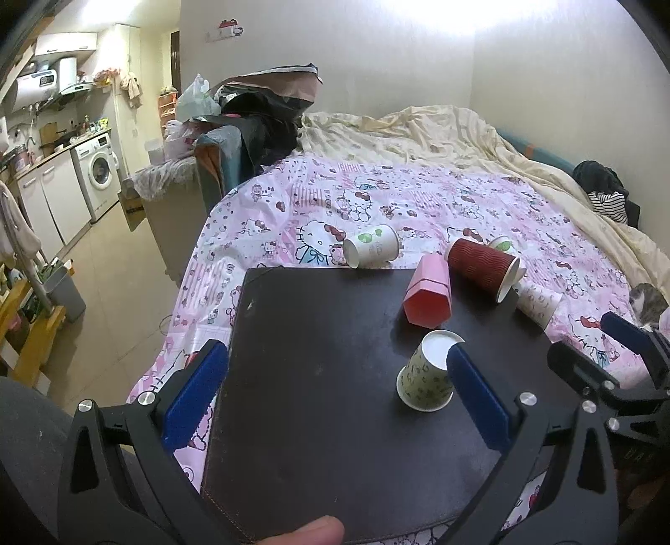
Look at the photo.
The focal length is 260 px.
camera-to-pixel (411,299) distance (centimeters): 33.0
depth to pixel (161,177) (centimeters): 65.5
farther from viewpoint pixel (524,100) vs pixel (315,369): pixel (524,100)
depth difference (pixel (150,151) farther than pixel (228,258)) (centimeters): 26.8
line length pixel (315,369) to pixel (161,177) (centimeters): 77.2
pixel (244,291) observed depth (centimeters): 38.0
